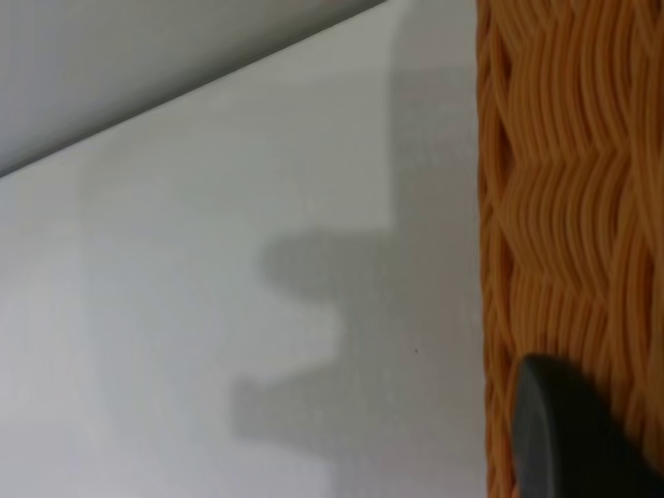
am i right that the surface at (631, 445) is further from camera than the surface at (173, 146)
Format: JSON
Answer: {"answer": false}
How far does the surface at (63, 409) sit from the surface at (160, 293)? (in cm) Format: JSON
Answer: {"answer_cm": 7.0}
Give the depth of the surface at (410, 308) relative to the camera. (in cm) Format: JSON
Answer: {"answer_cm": 30.0}
